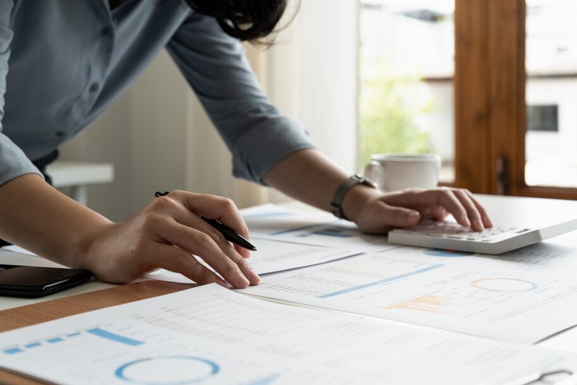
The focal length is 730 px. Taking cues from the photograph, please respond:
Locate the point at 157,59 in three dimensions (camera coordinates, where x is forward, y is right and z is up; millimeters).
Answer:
(2636, -477, 484)

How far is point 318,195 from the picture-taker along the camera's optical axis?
3.83 ft

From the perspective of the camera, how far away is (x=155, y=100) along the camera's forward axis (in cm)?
267

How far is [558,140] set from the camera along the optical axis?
7.01 feet

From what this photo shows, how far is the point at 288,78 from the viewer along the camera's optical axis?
2.22m

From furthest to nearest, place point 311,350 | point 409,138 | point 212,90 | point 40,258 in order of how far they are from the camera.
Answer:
point 409,138 → point 212,90 → point 40,258 → point 311,350

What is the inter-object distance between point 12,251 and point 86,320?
1.34 feet

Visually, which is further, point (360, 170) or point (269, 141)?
point (360, 170)

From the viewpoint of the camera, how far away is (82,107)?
127cm

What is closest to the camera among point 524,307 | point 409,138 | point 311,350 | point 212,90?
point 311,350

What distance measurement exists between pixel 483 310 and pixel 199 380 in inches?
10.8

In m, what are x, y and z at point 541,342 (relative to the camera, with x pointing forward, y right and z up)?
(0.53, 0.18, -0.11)

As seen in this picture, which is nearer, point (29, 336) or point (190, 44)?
point (29, 336)

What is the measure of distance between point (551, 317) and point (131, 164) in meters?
2.33

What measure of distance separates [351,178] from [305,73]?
1.12 m

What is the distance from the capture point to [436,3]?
2312 millimetres

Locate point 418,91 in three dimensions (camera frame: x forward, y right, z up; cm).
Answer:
(251, 45, 35)

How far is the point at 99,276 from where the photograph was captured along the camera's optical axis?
75cm

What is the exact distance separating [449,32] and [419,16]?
0.45 ft

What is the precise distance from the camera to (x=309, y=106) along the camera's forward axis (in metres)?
2.21

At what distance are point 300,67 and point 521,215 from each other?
121 cm

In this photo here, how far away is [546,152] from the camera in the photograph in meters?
2.14

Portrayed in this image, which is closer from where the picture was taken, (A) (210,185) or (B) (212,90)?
(B) (212,90)
